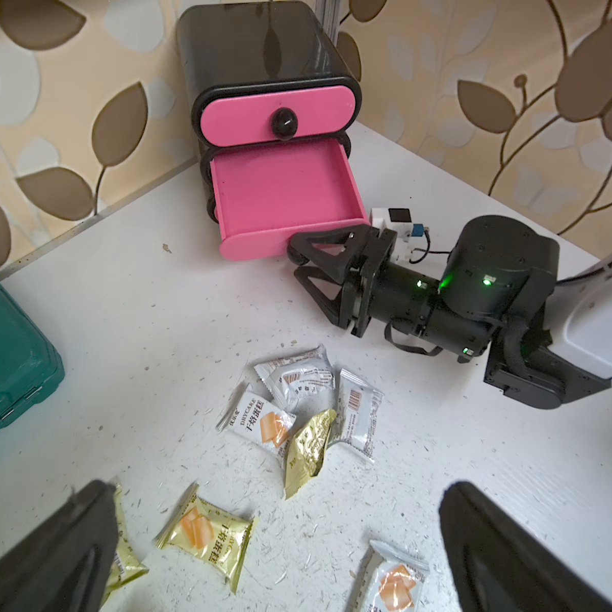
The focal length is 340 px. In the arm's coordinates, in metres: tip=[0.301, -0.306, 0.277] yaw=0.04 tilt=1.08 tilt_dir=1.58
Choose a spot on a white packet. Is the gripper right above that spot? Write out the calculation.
White packet: pixel (359, 398)
Where the gripper would land: (267, 540)
Gap right in the image ≈ 0.096 m
Gap up in the image ≈ 0.118 m
Image right, in the arm's axes = (cos(yaw), sin(yaw)) = (cos(0.04), sin(0.04)) = (0.999, 0.040)
Image up, in the arm's axes = (-sin(yaw), cos(yaw)) = (-0.040, 0.999)
Move = gap right × image right + gap up × image up = 0.096 × (0.999, 0.040) + 0.118 × (-0.040, 0.999) = (0.091, 0.122) m
Goal = tip + move = (0.301, -0.306) + (0.091, 0.122) = (0.392, -0.184) m
Distance to move = √(0.091² + 0.122²) = 0.152 m
Lined up (within 0.02 m)? 0.152 ≥ 0.02, so no
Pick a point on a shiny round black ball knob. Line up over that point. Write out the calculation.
Shiny round black ball knob: pixel (284, 118)
Where the gripper would land: (267, 540)
Gap right in the image ≈ 0.009 m
Gap up in the image ≈ 0.362 m
Image right, in the arm's axes = (cos(yaw), sin(yaw)) = (cos(0.04), sin(0.04)) = (0.999, 0.040)
Image up, in the arm's axes = (-sin(yaw), cos(yaw)) = (-0.040, 0.999)
Move = gap right × image right + gap up × image up = 0.009 × (0.999, 0.040) + 0.362 × (-0.040, 0.999) = (-0.005, 0.362) m
Goal = tip + move = (0.301, -0.306) + (-0.005, 0.362) = (0.296, 0.056) m
Distance to move = √((-0.005)² + 0.362²) = 0.362 m
Lined up to begin with (within 0.02 m)? 0.362 ≥ 0.02, so no
